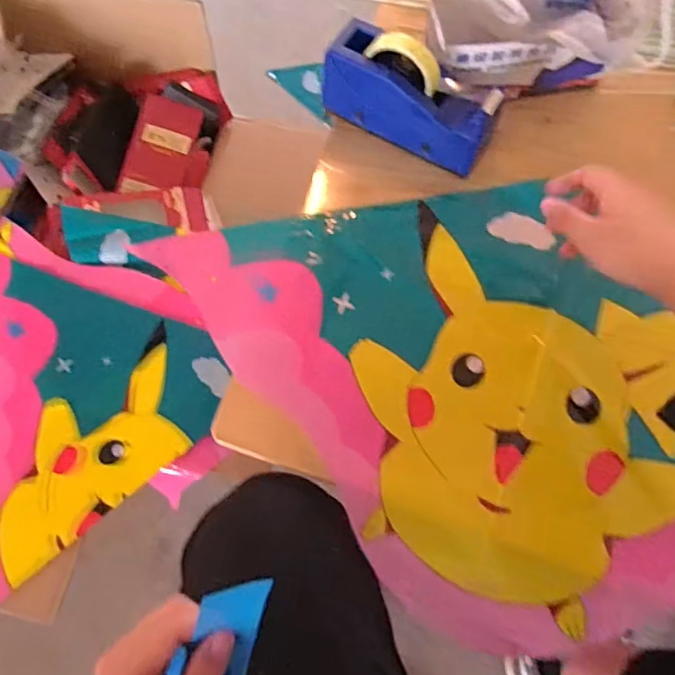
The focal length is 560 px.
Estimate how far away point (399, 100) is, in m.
0.614
